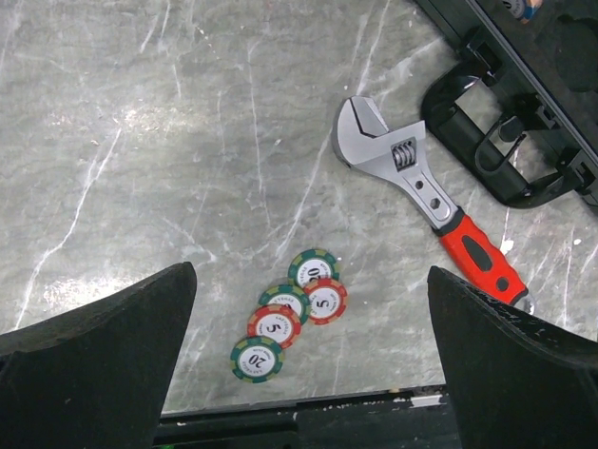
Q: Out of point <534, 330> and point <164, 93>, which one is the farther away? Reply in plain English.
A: Depth comparison of point <534, 330> and point <164, 93>: the farther is point <164, 93>.
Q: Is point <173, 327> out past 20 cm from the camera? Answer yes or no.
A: No
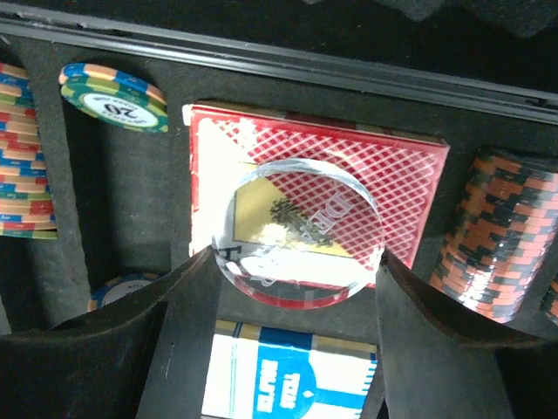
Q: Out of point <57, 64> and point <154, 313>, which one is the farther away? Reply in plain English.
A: Depth comparison of point <57, 64> and point <154, 313>: the farther is point <57, 64>.
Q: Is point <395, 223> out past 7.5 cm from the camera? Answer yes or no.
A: Yes
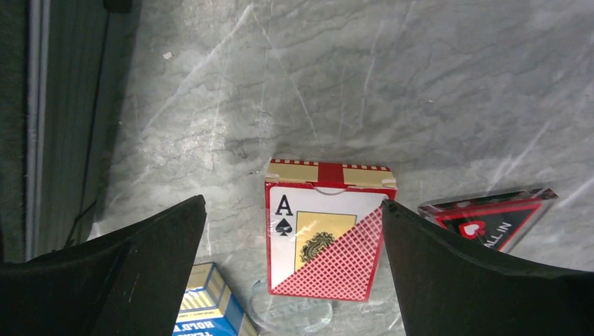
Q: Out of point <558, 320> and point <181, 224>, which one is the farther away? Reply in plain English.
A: Depth comparison of point <558, 320> and point <181, 224>: the farther is point <181, 224>.
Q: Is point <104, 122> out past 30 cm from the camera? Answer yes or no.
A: No
